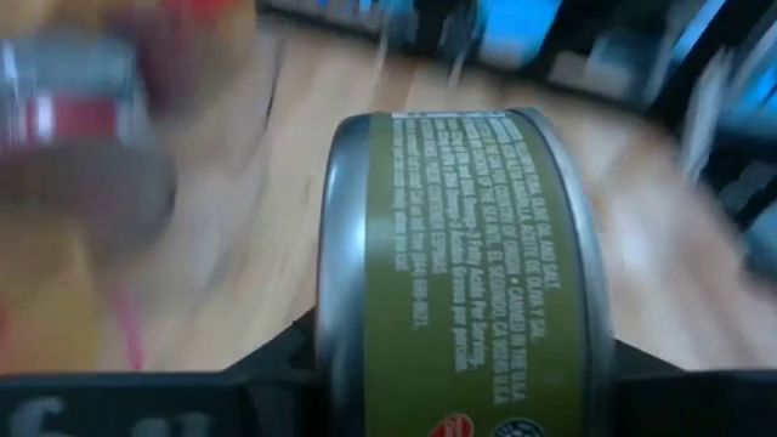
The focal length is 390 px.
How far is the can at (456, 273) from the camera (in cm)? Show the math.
Physical size ≈ 4.5 cm
Edges: (318, 273), (602, 273)
Size in pixels = 602 - 318 = 284 px
Depth = focal length · physical size / size in pixels = 390 · 4.5 / 284 = 6.2 cm
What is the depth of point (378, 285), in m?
0.06
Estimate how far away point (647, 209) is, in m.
0.38
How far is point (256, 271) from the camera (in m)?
0.24
